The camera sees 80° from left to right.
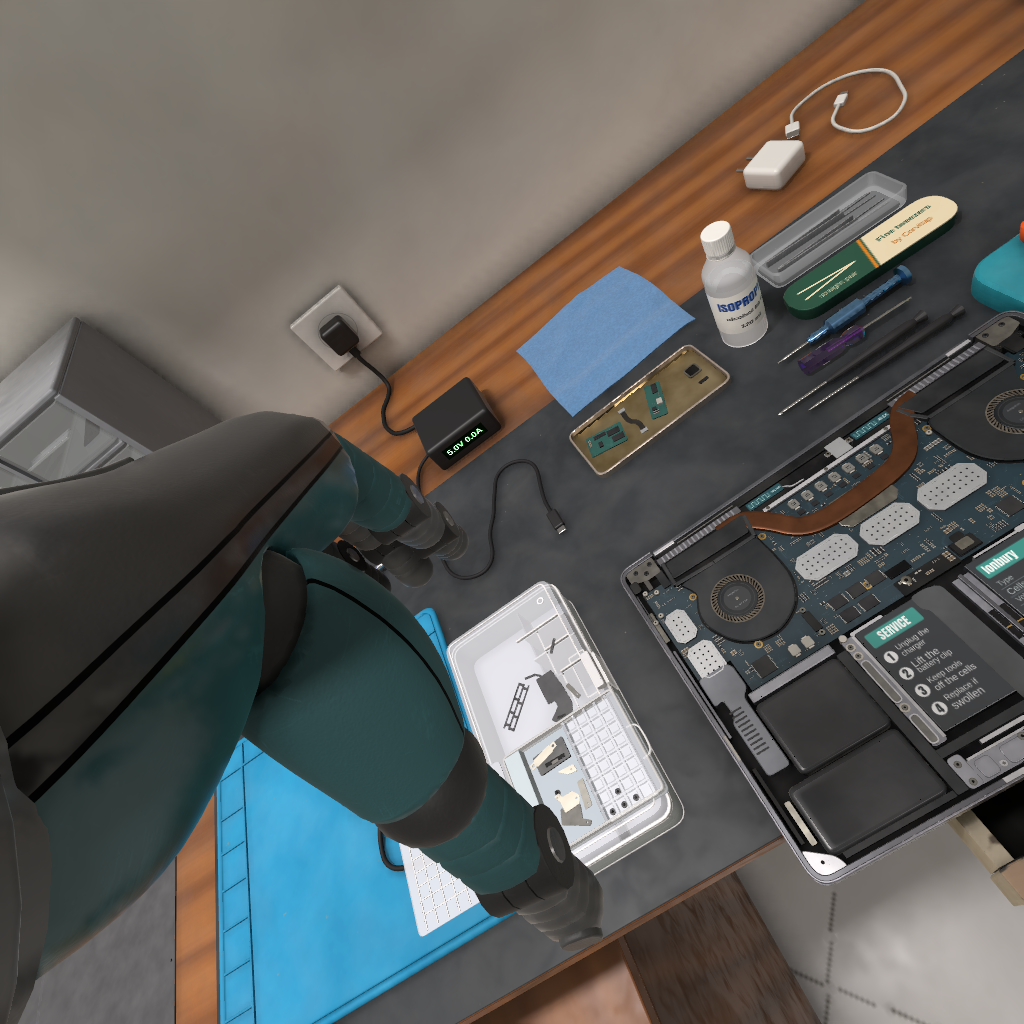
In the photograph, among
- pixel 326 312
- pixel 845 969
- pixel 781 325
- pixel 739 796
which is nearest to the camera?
pixel 739 796

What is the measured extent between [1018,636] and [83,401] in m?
0.771

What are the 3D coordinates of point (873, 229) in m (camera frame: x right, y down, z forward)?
(0.325, -0.254, 0.544)

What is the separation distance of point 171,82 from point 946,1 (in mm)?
828

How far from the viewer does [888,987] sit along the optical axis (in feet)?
2.792

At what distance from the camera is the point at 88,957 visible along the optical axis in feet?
1.937

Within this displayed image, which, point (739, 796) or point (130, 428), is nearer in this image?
point (739, 796)

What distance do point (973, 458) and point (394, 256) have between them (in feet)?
2.108

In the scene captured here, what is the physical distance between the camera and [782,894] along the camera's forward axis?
3.152 feet

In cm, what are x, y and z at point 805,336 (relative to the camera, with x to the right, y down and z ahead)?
(26.1, -15.6, 53.9)

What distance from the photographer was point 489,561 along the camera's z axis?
0.585 meters

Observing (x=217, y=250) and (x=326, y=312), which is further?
(x=326, y=312)

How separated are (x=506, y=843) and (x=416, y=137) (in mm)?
754

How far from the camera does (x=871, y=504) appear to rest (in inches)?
16.68

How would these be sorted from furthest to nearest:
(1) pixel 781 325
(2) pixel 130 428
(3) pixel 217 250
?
(3) pixel 217 250, (2) pixel 130 428, (1) pixel 781 325

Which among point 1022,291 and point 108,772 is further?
point 1022,291

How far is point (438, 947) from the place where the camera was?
0.427 m

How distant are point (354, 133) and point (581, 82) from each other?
270 mm

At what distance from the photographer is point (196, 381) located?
77.4 cm

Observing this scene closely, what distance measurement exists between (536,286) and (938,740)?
2.139 ft

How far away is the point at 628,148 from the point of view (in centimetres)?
77.2

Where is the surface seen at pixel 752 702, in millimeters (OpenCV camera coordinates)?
(160, 127, 403)

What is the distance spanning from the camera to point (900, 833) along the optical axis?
332 mm
